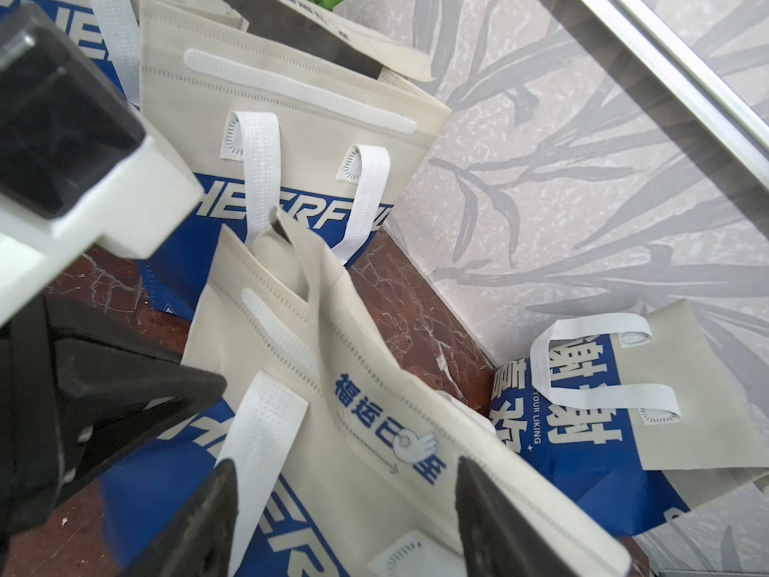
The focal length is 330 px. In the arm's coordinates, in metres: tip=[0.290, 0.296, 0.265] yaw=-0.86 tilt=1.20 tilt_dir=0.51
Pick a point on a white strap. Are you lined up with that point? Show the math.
White strap: at (363, 169)
Spot straight below the gripper: (267, 508)
Gap right in the picture ≈ 0.023 m
Gap up in the picture ≈ 0.186 m
Picture right, in the arm's axes = (cos(yaw), sin(yaw)) = (cos(-0.86), sin(-0.86)) = (0.652, -0.758)
Picture up, in the arm's axes = (-sin(yaw), cos(yaw)) = (0.758, 0.652)
Move = gap right × picture right + gap up × picture up = 0.023 × (0.652, -0.758) + 0.186 × (0.758, 0.652) = (0.156, 0.104) m
Target = tip + move = (0.290, 0.296) + (0.156, 0.104) = (0.446, 0.400) m
Distance to move = √(0.156² + 0.104²) = 0.187 m
Lined up (within 0.02 m)? 0.187 ≥ 0.02, so no
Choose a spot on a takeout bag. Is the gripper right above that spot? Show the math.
Takeout bag: at (641, 464)
Spot straight below the gripper: (267, 508)
Gap right in the picture ≈ 0.340 m
Gap up in the picture ≈ 0.055 m
Picture right, in the arm's axes = (cos(yaw), sin(yaw)) = (cos(-0.86), sin(-0.86)) = (0.652, -0.758)
Picture up, in the arm's axes = (-sin(yaw), cos(yaw)) = (0.758, 0.652)
Move = gap right × picture right + gap up × picture up = 0.340 × (0.652, -0.758) + 0.055 × (0.758, 0.652) = (0.263, -0.222) m
Target = tip + move = (0.290, 0.296) + (0.263, -0.222) = (0.553, 0.074) m
Distance to move = √(0.263² + (-0.222)²) = 0.344 m
Lined up (within 0.02 m)? 0.344 ≥ 0.02, so no
